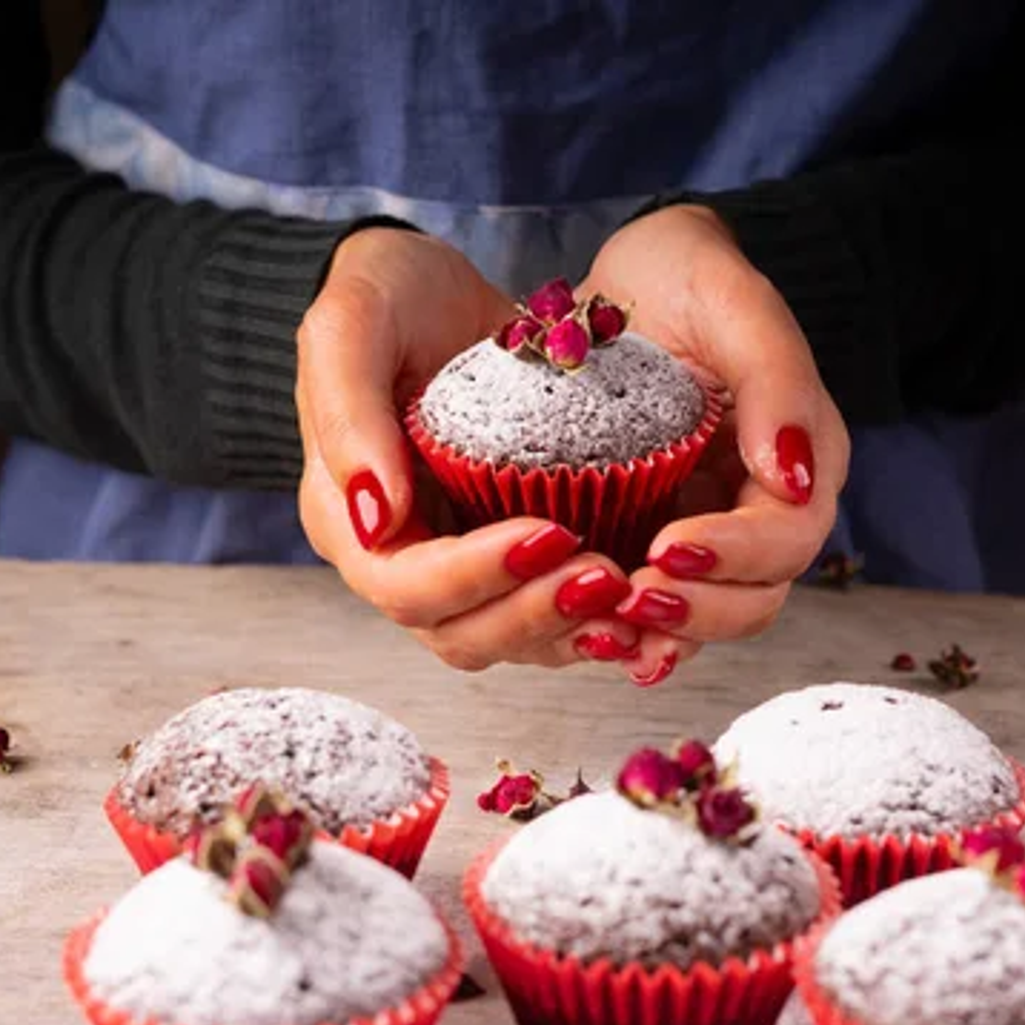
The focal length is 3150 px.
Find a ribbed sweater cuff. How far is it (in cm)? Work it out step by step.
Pixel: (259, 342)
Edge pixels: (233, 485), (279, 219)
Apparent span = √((279 - 233)² + (485 - 219)²) = 270 px
Real span ≈ 7.1 cm
Distance = focal length × real span / apparent span = 3150 × 7.1 / 270 = 82.8 cm
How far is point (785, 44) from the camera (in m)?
0.900
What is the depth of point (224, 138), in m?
0.924
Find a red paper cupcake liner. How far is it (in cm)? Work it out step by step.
Pixel: (639, 1009)
Edge pixels: (505, 994), (774, 1023)
Apparent span = √((774 - 505)² + (1023 - 994)²) = 271 px
Real span ≈ 5.3 cm
Distance = focal length × real span / apparent span = 3150 × 5.3 / 271 = 61.6 cm
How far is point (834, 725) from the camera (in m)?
0.689
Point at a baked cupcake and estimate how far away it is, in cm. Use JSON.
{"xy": [648, 929], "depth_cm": 61.4}
